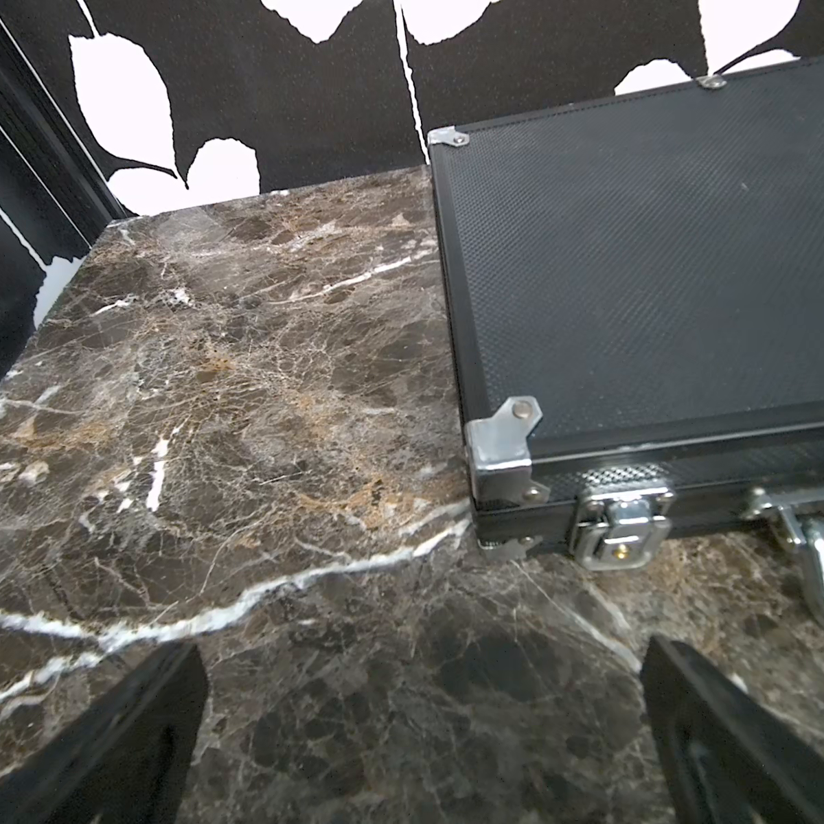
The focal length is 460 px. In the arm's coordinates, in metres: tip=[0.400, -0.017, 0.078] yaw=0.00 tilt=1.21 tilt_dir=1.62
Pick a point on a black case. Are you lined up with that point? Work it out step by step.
Black case: pixel (759, 270)
Going straight down, the gripper lands at: (451, 720)
Error right in the image ≈ 0.116 m
Error up in the image ≈ 0.107 m
Image right, in the arm's axes = (cos(yaw), sin(yaw)) = (cos(0.00), sin(0.00)) = (1.000, 0.000)
Image up, in the arm's axes = (-sin(yaw), cos(yaw)) = (0.000, 1.000)
Move = error right × image right + error up × image up = 0.116 × (1.000, 0.000) + 0.107 × (0.000, 1.000) = (0.116, 0.107) m
Goal = tip + move = (0.400, -0.017) + (0.116, 0.107) = (0.516, 0.090) m
Distance to move = √(0.116² + 0.107²) = 0.158 m
Lined up (within 0.02 m)? 0.158 ≥ 0.02, so no
